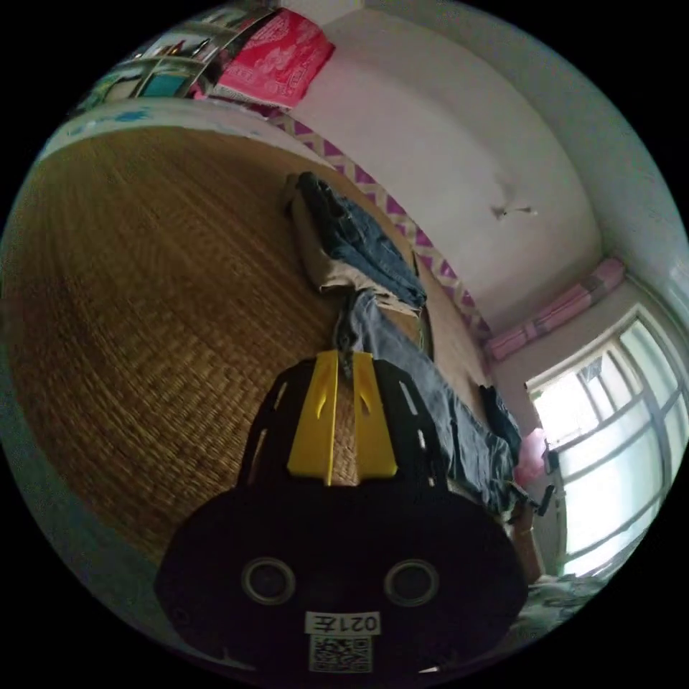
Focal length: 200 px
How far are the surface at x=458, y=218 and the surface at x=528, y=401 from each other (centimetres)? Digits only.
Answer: 178.0
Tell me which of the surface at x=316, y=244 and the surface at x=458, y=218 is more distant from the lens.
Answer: surface at x=458, y=218
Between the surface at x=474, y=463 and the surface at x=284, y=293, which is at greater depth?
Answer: surface at x=474, y=463
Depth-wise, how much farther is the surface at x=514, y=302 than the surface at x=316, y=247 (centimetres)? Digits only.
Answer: 146.4
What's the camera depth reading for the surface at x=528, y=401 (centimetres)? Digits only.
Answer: 140.5
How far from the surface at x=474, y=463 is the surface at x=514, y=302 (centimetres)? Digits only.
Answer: 210.8
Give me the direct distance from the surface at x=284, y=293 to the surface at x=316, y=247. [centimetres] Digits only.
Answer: 9.4
